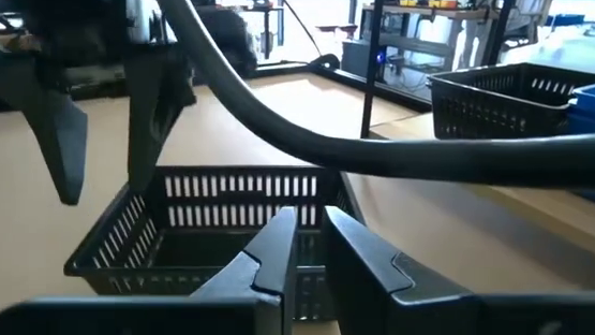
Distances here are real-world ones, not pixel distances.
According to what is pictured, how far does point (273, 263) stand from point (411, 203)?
28.9 centimetres

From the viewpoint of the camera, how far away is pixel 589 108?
23.5 cm

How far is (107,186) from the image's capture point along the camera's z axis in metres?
0.337

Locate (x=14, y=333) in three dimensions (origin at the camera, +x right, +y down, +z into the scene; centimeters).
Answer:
(-2.8, 1.6, 3.3)

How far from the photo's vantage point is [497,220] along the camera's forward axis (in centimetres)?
31.8

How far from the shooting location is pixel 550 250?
0.283 metres

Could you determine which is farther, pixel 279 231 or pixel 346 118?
pixel 346 118

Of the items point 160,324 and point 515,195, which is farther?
point 515,195

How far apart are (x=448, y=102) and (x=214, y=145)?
26.7cm

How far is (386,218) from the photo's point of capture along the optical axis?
1.025 feet

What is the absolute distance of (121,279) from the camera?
18.1cm

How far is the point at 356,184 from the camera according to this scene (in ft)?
1.181

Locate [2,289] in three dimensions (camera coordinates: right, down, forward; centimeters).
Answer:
(-19.7, 8.1, 22.3)

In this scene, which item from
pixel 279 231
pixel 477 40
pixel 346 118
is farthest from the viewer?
pixel 477 40

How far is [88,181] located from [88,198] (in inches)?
1.26

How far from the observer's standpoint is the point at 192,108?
550 millimetres
